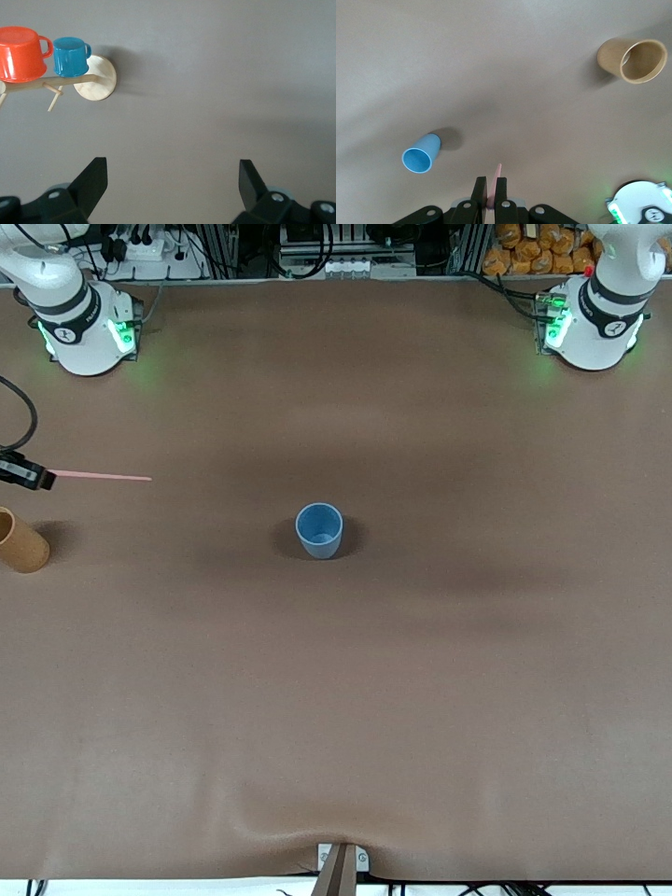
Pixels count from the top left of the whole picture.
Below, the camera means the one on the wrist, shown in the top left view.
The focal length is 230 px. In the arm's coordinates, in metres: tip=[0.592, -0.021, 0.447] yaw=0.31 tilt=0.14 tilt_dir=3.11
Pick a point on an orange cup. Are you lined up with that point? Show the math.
Orange cup: pixel (21, 53)
Where the gripper would land: (205, 103)
Offset right in the image ≈ -0.268 m
Offset up in the image ≈ 0.111 m
Image right, in the arm's axes = (cos(yaw), sin(yaw)) = (cos(0.31), sin(0.31)) = (0.952, 0.305)
Image up, in the arm's axes = (-sin(yaw), cos(yaw)) = (-0.305, 0.952)
Move = offset right × image right + offset up × image up = -0.268 × (0.952, 0.305) + 0.111 × (-0.305, 0.952) = (-0.289, 0.024) m
Goal = tip + move = (0.592, -0.021) + (-0.289, 0.024) = (0.303, 0.003) m
Length of the move = √((-0.289)² + 0.024²) = 0.290 m
Lined up (within 0.02 m)? 0.290 ≥ 0.02, so no
